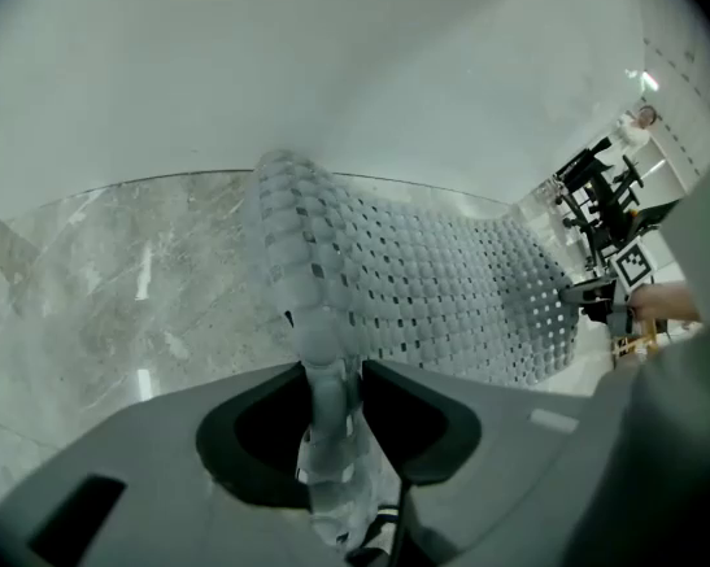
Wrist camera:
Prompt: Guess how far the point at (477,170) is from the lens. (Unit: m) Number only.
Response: 0.352

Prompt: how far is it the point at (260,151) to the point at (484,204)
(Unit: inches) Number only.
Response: 20.7

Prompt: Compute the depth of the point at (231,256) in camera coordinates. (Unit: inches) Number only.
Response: 7.5

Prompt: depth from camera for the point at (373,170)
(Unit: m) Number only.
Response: 0.299

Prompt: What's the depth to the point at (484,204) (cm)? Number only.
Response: 44.7

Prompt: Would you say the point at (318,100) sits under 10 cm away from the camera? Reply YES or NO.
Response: NO.

